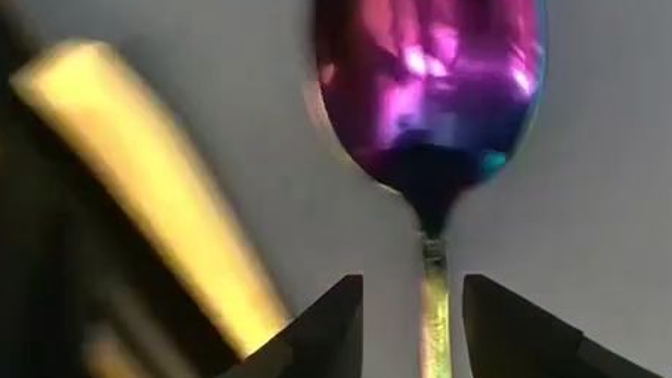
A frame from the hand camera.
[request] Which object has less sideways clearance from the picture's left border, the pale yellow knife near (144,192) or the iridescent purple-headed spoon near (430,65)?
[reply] the pale yellow knife
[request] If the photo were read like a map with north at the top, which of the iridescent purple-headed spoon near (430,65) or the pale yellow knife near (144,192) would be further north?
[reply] the iridescent purple-headed spoon
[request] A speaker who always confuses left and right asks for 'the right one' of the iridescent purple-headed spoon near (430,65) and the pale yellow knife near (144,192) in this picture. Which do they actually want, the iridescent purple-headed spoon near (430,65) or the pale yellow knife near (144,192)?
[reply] the pale yellow knife
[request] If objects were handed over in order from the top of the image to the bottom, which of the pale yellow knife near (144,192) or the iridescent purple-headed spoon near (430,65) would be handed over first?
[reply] the iridescent purple-headed spoon
